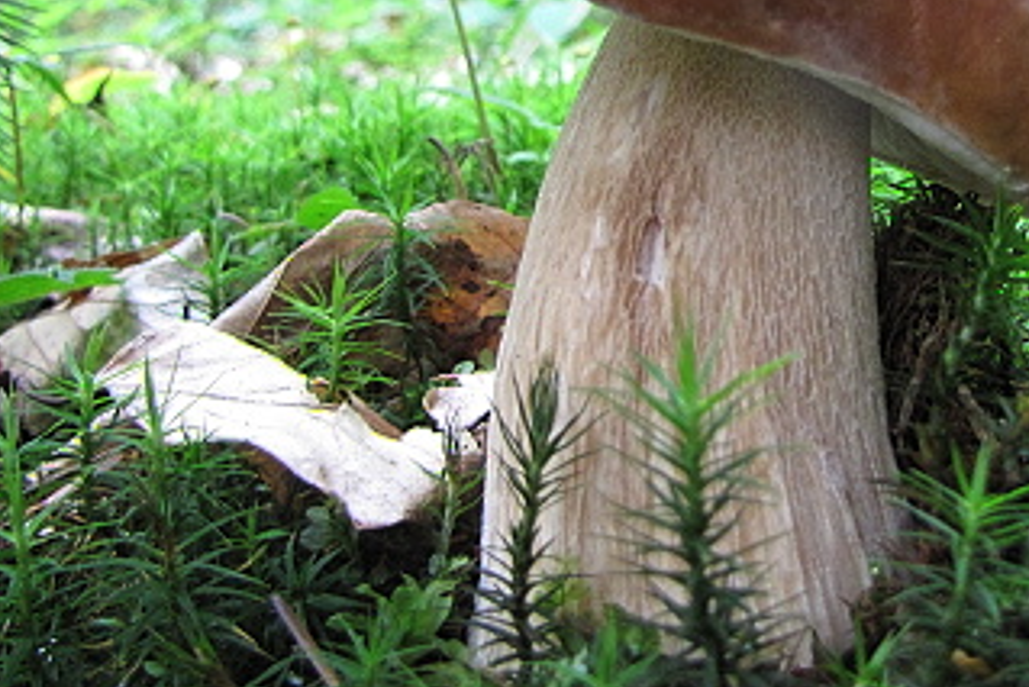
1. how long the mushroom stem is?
I make the mushroom stem about 0.098 meters.
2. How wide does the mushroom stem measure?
Close to 0.057 meters.
